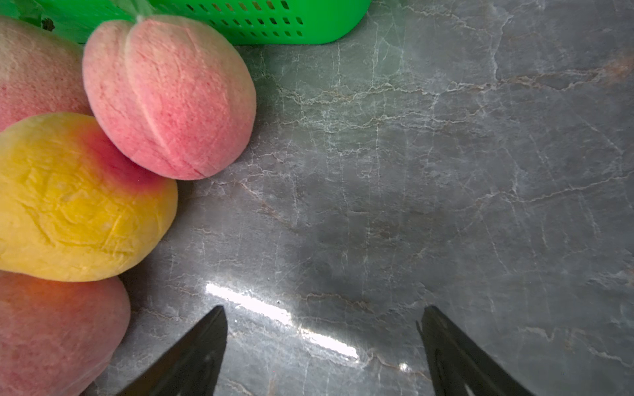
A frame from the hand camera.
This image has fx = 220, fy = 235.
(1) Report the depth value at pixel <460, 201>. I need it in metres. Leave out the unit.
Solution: 0.13
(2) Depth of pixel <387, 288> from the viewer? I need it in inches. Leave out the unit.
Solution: 5
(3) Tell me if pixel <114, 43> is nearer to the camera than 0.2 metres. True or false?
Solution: True.
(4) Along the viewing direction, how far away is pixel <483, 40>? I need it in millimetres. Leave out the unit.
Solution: 134
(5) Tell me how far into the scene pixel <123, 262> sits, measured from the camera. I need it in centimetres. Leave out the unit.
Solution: 12
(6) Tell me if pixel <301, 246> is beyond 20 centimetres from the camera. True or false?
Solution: False.
